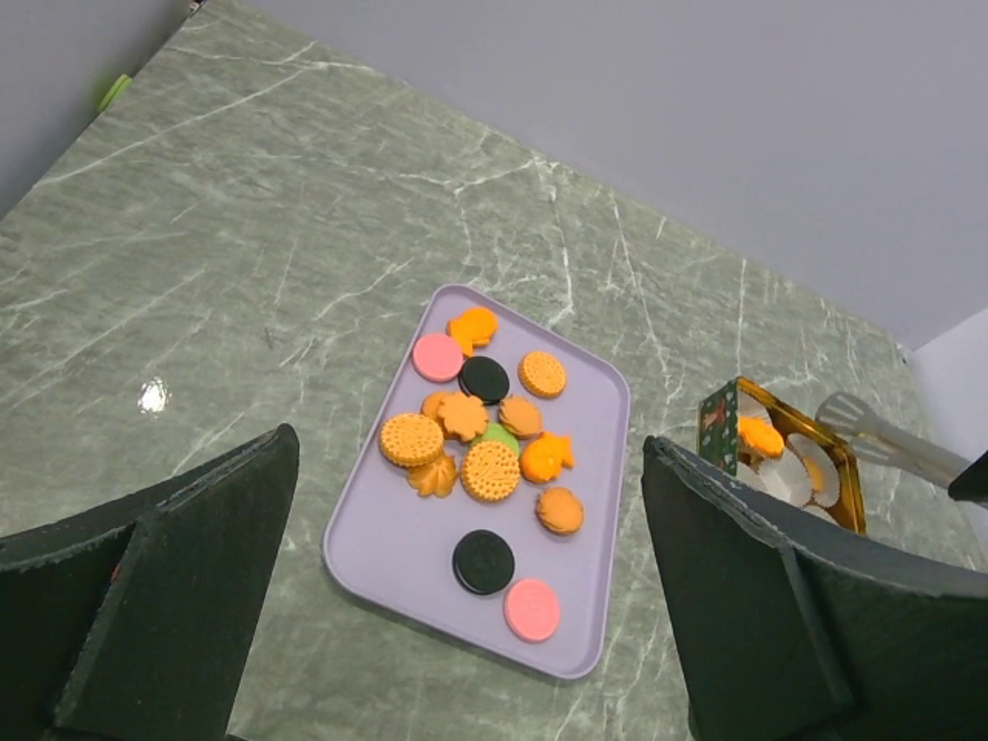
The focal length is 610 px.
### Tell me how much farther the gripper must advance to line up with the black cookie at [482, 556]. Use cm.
The black cookie at [482, 556]: 9.6 cm.

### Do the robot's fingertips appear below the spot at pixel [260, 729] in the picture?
No.

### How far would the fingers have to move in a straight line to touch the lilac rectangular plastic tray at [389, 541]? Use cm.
30.2 cm away.

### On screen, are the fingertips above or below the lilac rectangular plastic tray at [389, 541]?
The fingertips appear above the lilac rectangular plastic tray at [389, 541] in the image.

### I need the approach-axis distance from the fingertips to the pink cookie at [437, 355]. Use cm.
Around 26.3 cm to go.

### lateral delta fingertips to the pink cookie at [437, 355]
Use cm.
4.4 cm to the left, more or less.

